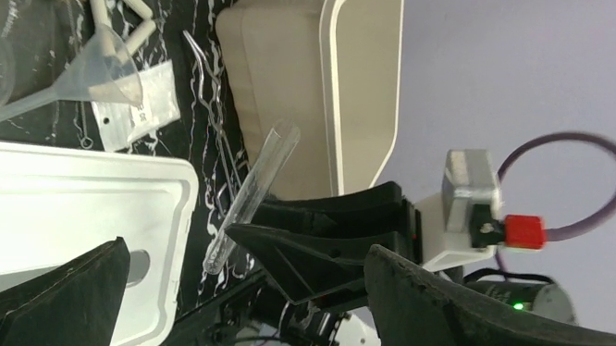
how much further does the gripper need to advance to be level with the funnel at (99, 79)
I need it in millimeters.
182 millimeters
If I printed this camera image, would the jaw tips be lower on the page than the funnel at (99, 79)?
yes
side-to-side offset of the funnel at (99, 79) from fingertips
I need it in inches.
left: 4.5 inches
